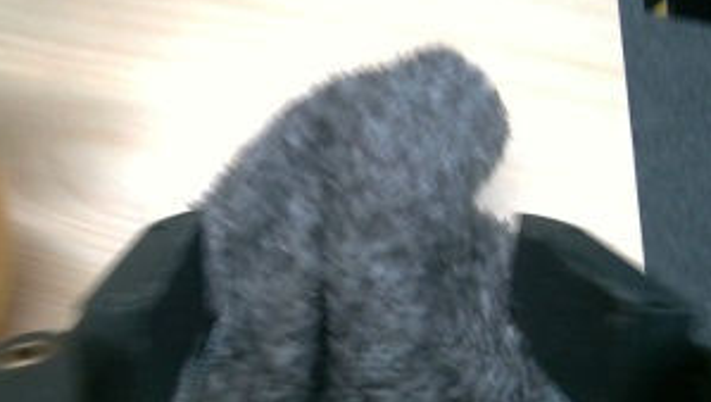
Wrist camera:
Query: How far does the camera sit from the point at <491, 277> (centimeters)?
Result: Its depth is about 12.9 cm.
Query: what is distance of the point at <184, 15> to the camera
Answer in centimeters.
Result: 21.5 cm or so.
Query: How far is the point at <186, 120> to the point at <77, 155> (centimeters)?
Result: Around 4.1 cm, point to point.
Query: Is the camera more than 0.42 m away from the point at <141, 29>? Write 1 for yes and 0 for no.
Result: 0
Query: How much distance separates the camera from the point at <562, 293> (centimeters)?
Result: Depth: 8.4 cm.
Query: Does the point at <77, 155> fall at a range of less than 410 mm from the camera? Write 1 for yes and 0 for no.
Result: 1
